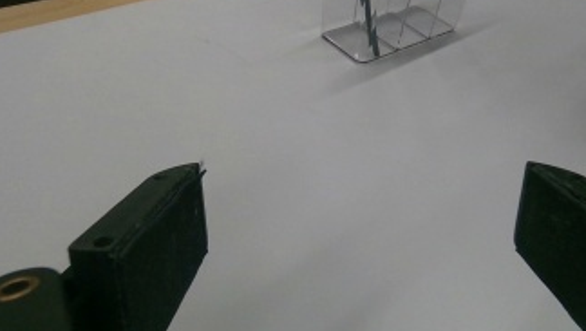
3D distance between the point at x=18, y=152 and the point at x=75, y=37 (centimetres): 13.4
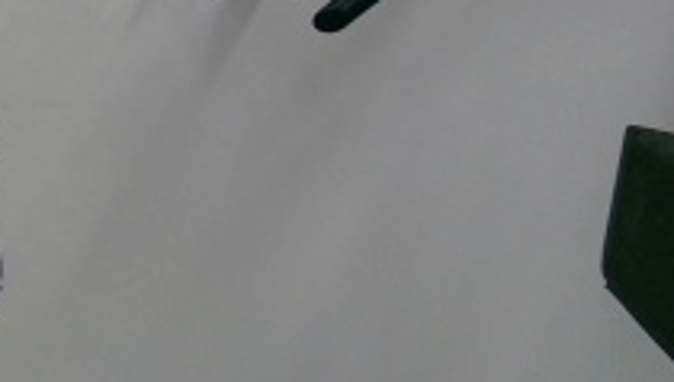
3D distance between the point at x=662, y=184 and the point at x=174, y=40 (centimetres): 26.3
